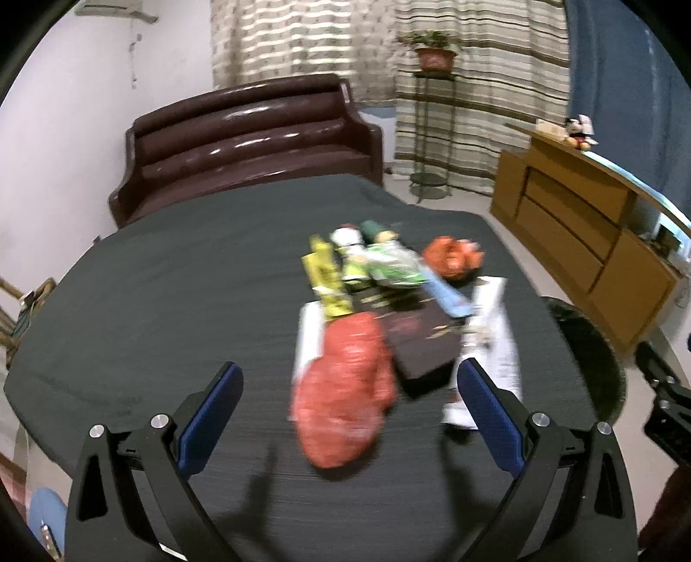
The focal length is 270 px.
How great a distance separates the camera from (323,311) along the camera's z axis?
18.1cm

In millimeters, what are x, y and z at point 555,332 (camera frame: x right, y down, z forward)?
(168, 34, 168)

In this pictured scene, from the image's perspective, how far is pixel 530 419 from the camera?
0.062 metres

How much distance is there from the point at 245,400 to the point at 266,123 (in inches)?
79.40

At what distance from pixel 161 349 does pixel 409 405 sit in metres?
0.186

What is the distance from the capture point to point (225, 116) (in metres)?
1.451

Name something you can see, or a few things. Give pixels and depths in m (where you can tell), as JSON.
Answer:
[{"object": "orange bag", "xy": [451, 257], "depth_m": 0.199}, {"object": "crumpled red bag", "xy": [345, 389]}, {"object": "green packet", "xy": [388, 263]}, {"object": "dark table cloth", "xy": [151, 302], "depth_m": 0.210}, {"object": "dark flat box", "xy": [423, 346], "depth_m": 0.140}, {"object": "yellow wrapper", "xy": [324, 272], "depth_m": 0.208}]

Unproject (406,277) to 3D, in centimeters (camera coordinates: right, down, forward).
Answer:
(3.6, -0.9, 16.7)

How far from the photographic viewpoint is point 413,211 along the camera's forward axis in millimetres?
331

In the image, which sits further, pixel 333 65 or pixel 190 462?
pixel 333 65

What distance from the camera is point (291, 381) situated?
154mm

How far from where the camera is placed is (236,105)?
4.800 feet

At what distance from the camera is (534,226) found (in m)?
1.098

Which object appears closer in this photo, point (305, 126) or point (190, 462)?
point (190, 462)

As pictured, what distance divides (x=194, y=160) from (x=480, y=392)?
6.636 feet

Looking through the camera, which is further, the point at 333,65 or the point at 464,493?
the point at 333,65

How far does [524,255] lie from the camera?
1.194m

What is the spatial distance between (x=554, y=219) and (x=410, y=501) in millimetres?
1317
